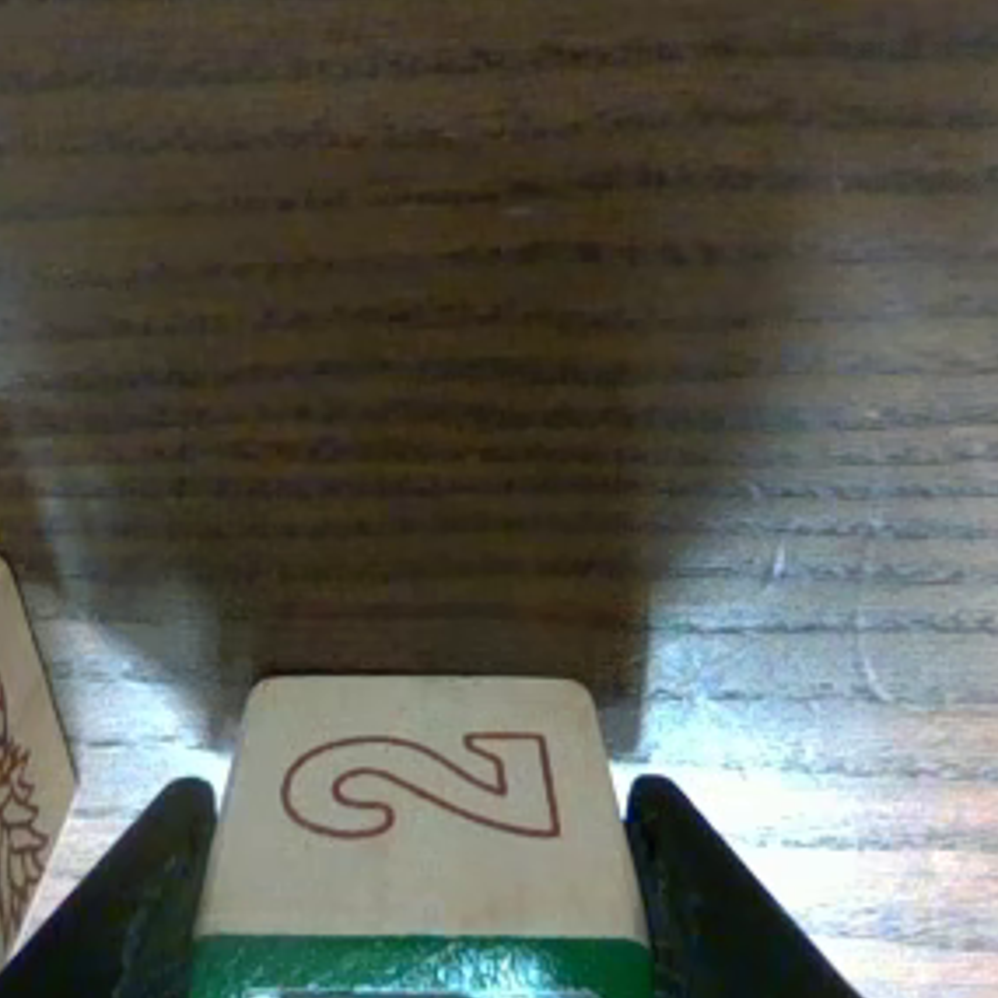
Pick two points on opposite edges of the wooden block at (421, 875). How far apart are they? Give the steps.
Physical size ≈ 2.9 cm
Opposite edges: (208, 875), (632, 875)
Size in pixels = 632 - 208 = 424 px
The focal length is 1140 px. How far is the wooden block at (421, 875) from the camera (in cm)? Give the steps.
Depth = focal length × physical size / size in pixels = 1140 × 2.9 / 424 = 7.8 cm
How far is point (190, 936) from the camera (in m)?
0.080
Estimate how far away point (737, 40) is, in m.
0.075
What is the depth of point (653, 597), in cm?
9.5
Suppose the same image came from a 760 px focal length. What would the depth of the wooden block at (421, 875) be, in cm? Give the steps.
Depth = focal length × physical size / size in pixels = 760 × 2.9 / 424 = 5.2 cm
